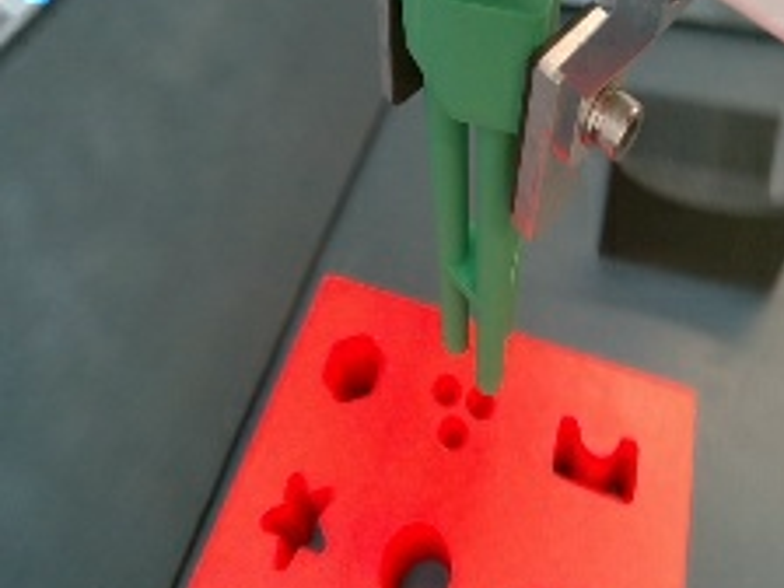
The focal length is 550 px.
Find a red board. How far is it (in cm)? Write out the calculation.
Location: (554, 509)
Edge pixels: (237, 484), (688, 504)
Size in the image = sqrt((688 - 237)^2 + (504 - 484)^2) = 451 px
Real size ≈ 23.7 cm
Depth = focal length * real size / size in the image = 550 * 23.7 / 451 = 28.9 cm
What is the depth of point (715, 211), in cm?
35.1
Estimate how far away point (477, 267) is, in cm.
17.2
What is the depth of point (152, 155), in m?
0.361
